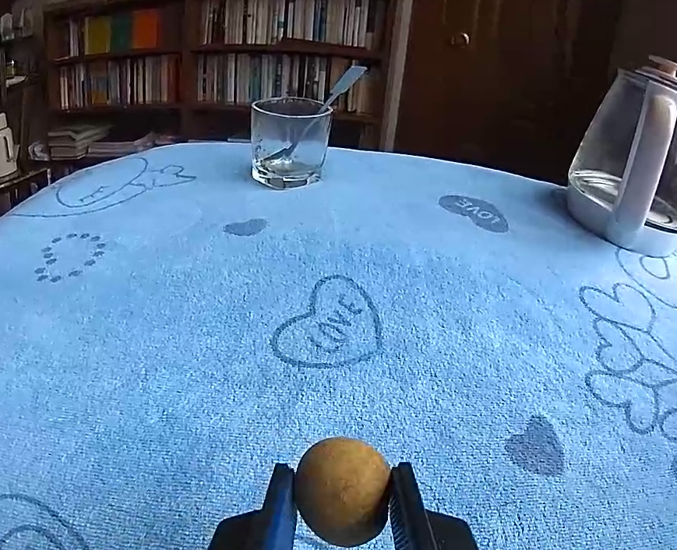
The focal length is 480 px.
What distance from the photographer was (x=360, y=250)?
1.118 feet

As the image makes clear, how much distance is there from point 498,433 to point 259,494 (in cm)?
11.4

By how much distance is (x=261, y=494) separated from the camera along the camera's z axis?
16.7 cm

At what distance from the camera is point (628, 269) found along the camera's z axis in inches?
14.87

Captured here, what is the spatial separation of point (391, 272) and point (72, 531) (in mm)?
244

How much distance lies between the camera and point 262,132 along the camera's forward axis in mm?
431

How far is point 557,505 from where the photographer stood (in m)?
0.17

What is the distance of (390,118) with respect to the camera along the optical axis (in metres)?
1.95

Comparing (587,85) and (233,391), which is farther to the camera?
(587,85)

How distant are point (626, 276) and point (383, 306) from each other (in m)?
0.24

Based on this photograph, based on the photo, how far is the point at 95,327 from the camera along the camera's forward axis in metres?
0.24

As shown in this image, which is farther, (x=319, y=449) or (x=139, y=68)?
(x=139, y=68)

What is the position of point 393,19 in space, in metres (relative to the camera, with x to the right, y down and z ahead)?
(0.206, -0.997, 1.662)

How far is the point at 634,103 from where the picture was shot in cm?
41.2

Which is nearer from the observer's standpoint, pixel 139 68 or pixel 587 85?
pixel 587 85

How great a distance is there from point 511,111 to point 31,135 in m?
2.24

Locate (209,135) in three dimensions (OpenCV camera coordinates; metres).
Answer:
(-0.563, -0.631, 2.023)

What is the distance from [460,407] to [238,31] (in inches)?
77.31

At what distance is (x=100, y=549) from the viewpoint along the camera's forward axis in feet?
0.44

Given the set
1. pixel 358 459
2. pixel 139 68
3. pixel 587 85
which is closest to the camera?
pixel 358 459

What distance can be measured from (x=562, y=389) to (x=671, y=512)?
3.64 inches

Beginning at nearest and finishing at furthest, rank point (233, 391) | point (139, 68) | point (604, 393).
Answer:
1. point (233, 391)
2. point (604, 393)
3. point (139, 68)

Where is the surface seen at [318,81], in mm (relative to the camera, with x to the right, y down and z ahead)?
(-81, -788, 1831)
